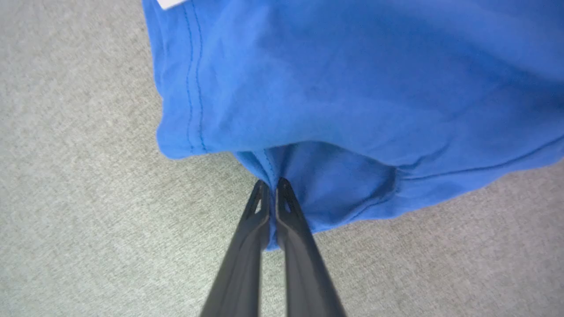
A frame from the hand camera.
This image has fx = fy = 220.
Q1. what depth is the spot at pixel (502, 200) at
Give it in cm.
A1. It's 11.2 cm away.

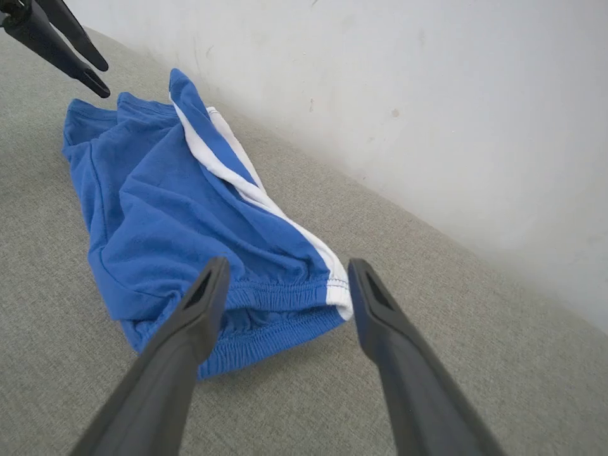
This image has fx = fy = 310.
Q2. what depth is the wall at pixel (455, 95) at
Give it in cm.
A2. It's 34.0 cm away.

